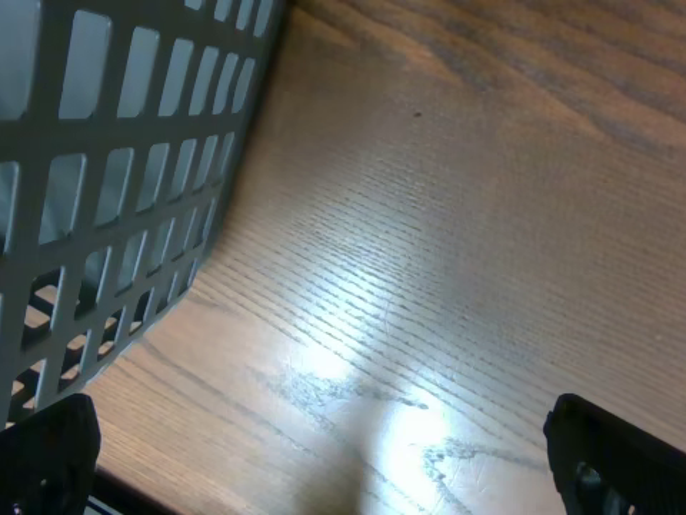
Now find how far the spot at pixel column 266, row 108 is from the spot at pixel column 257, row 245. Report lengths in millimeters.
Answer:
85
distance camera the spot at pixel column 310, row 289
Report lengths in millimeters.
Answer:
297
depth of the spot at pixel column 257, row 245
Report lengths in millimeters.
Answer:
298
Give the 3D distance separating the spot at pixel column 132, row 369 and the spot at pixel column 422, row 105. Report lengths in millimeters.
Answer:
283
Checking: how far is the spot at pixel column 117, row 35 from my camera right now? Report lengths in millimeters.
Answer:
115
